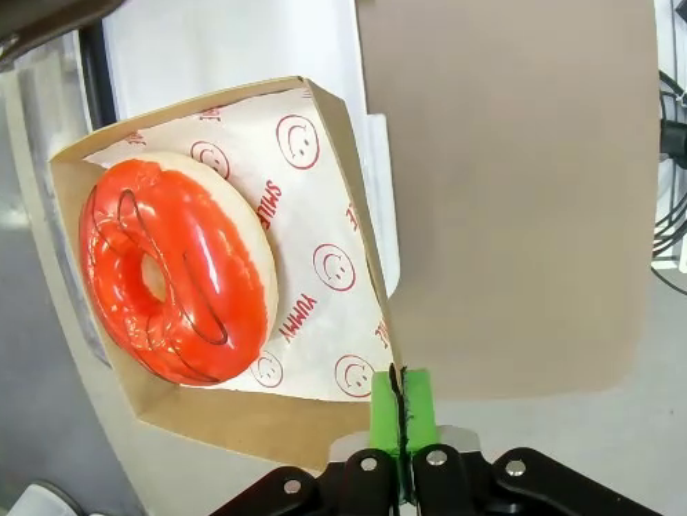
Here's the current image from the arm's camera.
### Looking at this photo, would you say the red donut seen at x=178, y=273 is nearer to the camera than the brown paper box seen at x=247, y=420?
yes

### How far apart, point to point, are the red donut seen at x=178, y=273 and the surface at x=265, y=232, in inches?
Around 1.3 inches.

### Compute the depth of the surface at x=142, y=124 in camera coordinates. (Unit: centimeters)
17.1 centimeters or so.

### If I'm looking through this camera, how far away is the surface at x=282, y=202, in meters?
Maybe 0.165 meters.

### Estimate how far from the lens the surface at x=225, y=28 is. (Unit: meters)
About 0.389 meters from the camera.

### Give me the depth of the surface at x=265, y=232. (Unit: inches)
Somewhere near 6.8 inches.

